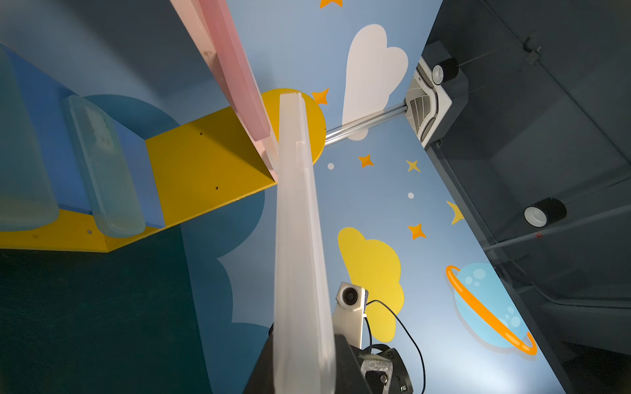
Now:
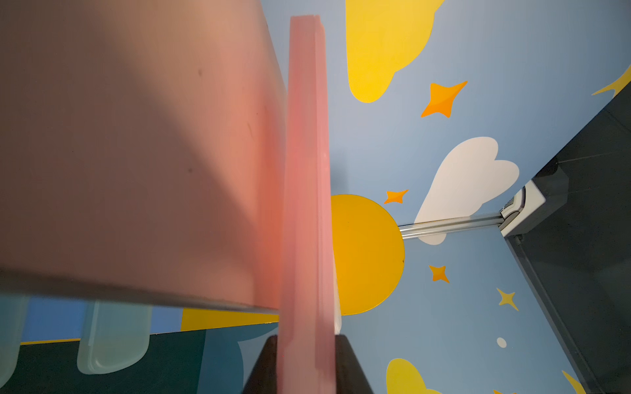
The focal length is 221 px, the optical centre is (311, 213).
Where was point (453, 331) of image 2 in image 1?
[379, 197]
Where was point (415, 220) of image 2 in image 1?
[342, 121]
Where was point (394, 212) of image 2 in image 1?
[324, 116]
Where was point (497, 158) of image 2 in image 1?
[388, 45]
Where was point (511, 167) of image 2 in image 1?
[400, 53]
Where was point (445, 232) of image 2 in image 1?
[366, 128]
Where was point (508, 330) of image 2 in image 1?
[414, 185]
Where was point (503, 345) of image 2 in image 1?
[411, 196]
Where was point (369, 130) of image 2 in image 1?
[282, 26]
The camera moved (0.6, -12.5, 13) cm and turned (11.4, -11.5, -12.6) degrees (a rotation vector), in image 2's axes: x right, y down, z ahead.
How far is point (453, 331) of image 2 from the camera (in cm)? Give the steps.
Same point in image 1: (379, 197)
Lens distortion: small, but non-square pixels can throw off triangulation
Depth by eye ≈ 59.1 cm
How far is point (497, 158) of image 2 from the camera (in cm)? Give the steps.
Same point in image 1: (388, 45)
Lens distortion: small, but non-square pixels can throw off triangulation
Depth by eye ≈ 46.5 cm
